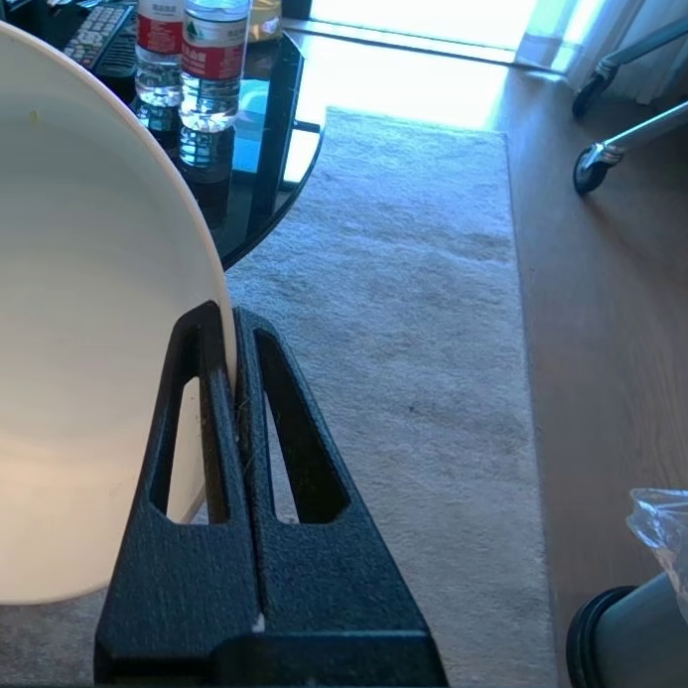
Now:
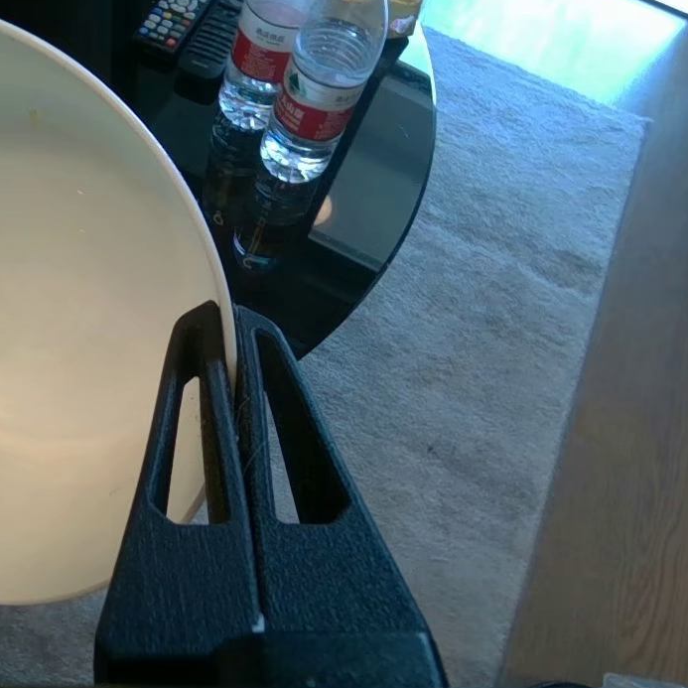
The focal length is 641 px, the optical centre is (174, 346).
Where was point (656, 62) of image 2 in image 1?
[494, 94]
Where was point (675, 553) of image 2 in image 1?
[669, 451]
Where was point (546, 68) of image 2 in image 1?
[409, 112]
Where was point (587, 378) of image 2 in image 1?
[531, 325]
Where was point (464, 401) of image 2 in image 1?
[428, 364]
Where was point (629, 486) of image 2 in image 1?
[604, 404]
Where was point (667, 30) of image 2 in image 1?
[494, 73]
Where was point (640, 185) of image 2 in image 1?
[517, 177]
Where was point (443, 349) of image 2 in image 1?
[395, 327]
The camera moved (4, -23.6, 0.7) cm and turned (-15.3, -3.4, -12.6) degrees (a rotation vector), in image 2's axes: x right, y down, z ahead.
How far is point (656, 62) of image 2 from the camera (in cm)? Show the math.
Match in image 1: (494, 94)
Lens distortion: too large to triangulate
Depth by eye ≈ 142.5 cm
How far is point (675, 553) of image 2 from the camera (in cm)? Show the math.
Match in image 1: (669, 451)
Lens distortion: too large to triangulate
Depth by eye ≈ 94.8 cm
